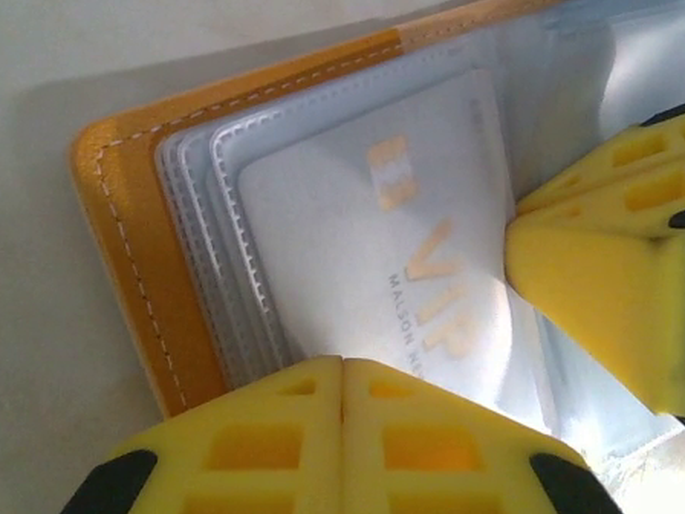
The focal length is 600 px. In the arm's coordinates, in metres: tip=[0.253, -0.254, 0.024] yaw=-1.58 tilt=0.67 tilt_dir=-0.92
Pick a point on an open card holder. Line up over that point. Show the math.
Open card holder: pixel (150, 259)
Going straight down, the gripper lands at: (303, 363)
Error right in the image ~ -0.027 m
Error up in the image ~ 0.022 m
Image right, in the arm's axes = (cos(yaw), sin(yaw)) = (cos(-1.58), sin(-1.58)) = (-0.009, -1.000)
Image up, in the arm's axes = (-sin(yaw), cos(yaw)) = (1.000, -0.009)
Move = error right * image right + error up * image up = -0.027 * (-0.009, -1.000) + 0.022 * (1.000, -0.009) = (0.022, 0.027) m
New position = tip + move = (0.253, -0.254) + (0.022, 0.027) = (0.275, -0.227) m
Distance to move = sqrt(0.022**2 + 0.027**2) = 0.035 m
Lined up to begin with (within 0.02 m)? 0.035 >= 0.02, so no
